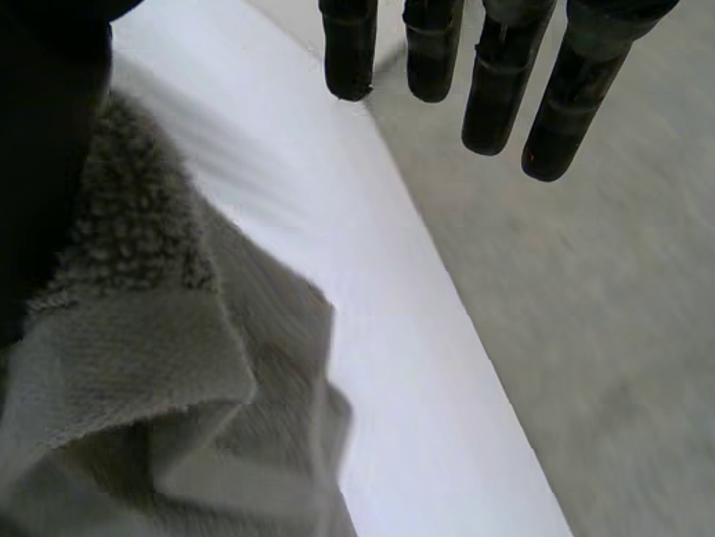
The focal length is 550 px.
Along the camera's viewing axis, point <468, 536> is forty-one centimetres out.
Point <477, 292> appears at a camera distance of seventy centimetres.
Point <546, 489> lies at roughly fifty-eight centimetres from the camera.
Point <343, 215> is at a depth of fifty-eight centimetres.
